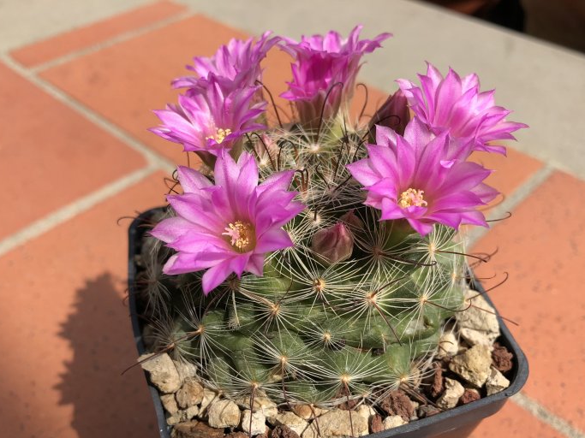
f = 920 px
From the image, the width of the green cactus body is estimated at 0.061 metres.
Of the two, the brick-colored tile at (141, 75) and the green cactus body, the farther is the brick-colored tile.
From the image, the width of the brick-colored tile at (141, 75) is estimated at 0.064 metres.
